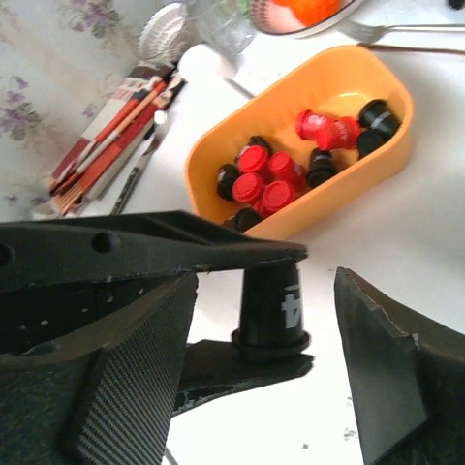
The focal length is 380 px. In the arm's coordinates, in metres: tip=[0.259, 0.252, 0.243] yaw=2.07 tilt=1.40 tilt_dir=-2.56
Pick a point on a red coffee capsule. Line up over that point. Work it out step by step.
Red coffee capsule: pixel (338, 135)
Spot straight below the gripper: (276, 298)
Gap right in the picture ≈ 0.000 m
Gap up in the picture ≈ 0.228 m
Picture right, in the arm's axes = (cos(yaw), sin(yaw)) = (cos(2.07), sin(2.07)) = (-0.479, 0.878)
Picture up, in the arm's axes = (-sin(yaw), cos(yaw)) = (-0.878, -0.479)
Move = gap right × picture right + gap up × picture up = 0.000 × (-0.479, 0.878) + 0.228 × (-0.878, -0.479) = (-0.200, -0.109) m
Target = tip + move = (0.259, 0.252) + (-0.200, -0.109) = (0.059, 0.143) m
Distance to move = √((-0.200)² + (-0.109)²) = 0.228 m
Lined up before the move (within 0.02 m)? 0.228 ≥ 0.02, so no
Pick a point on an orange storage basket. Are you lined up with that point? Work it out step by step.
Orange storage basket: pixel (345, 77)
Spot straight below the gripper: (276, 298)
Gap right in the picture ≈ 0.015 m
Gap up in the picture ≈ 0.314 m
Picture right, in the arm's axes = (cos(yaw), sin(yaw)) = (cos(2.07), sin(2.07)) = (-0.479, 0.878)
Picture up, in the arm's axes = (-sin(yaw), cos(yaw)) = (-0.878, -0.479)
Move = gap right × picture right + gap up × picture up = 0.015 × (-0.479, 0.878) + 0.314 × (-0.878, -0.479) = (-0.283, -0.137) m
Target = tip + move = (0.259, 0.252) + (-0.283, -0.137) = (-0.024, 0.115) m
Distance to move = √((-0.283)² + (-0.137)²) = 0.314 m
Lined up (within 0.02 m)? 0.314 ≥ 0.02, so no
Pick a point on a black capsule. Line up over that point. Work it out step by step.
Black capsule: pixel (322, 169)
Spot straight below the gripper: (276, 298)
Gap right in the picture ≈ -0.023 m (measured in the arm's xy plane; from this camera angle, the point appears right of the landing spot)
Gap up in the picture ≈ 0.195 m
Picture right, in the arm's axes = (cos(yaw), sin(yaw)) = (cos(2.07), sin(2.07)) = (-0.479, 0.878)
Picture up, in the arm's axes = (-sin(yaw), cos(yaw)) = (-0.878, -0.479)
Move = gap right × picture right + gap up × picture up = -0.023 × (-0.479, 0.878) + 0.195 × (-0.878, -0.479) = (-0.160, -0.114) m
Target = tip + move = (0.259, 0.252) + (-0.160, -0.114) = (0.099, 0.138) m
Distance to move = √((-0.160)² + (-0.114)²) = 0.196 m
Lined up before the move (within 0.02 m)? 0.196 ≥ 0.02, so no
